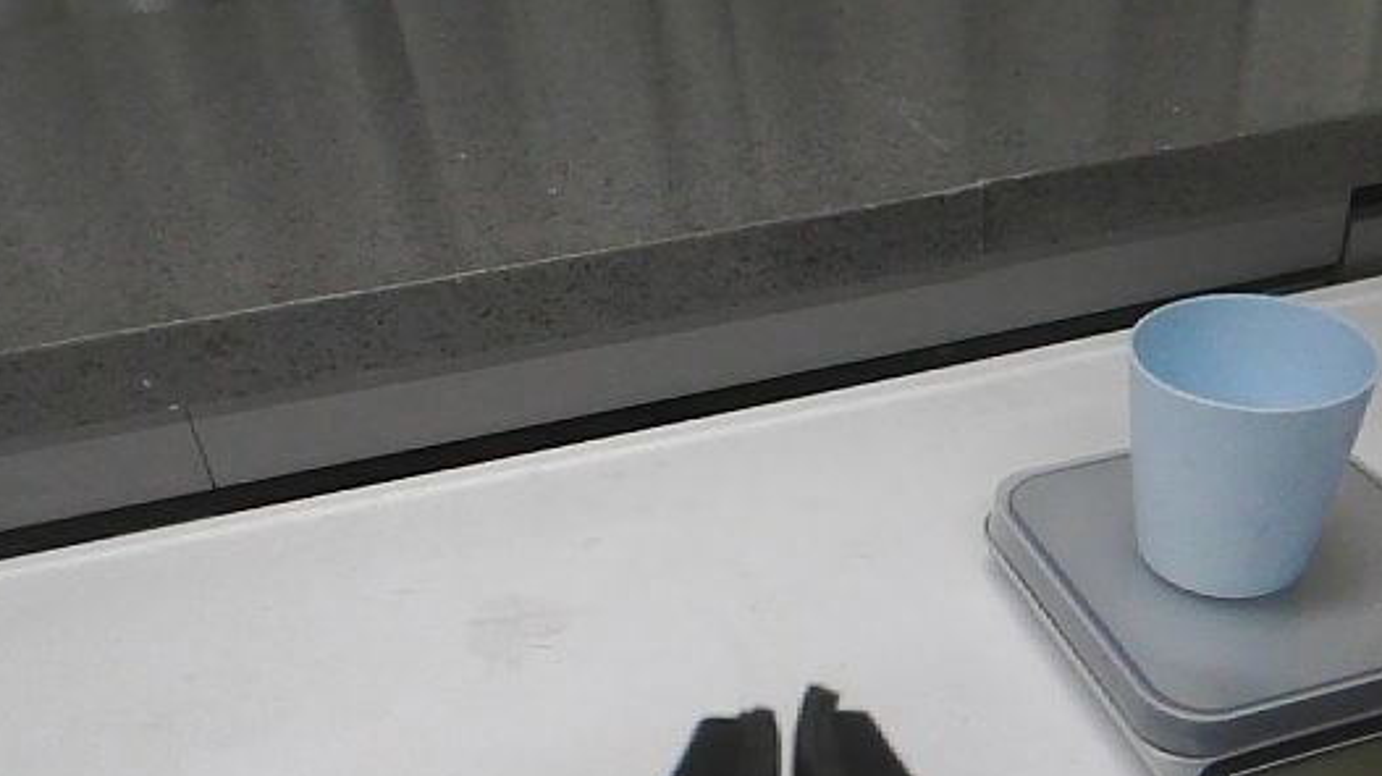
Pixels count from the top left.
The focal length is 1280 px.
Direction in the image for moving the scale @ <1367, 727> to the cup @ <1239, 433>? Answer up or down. up
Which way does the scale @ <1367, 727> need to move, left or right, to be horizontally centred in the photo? left
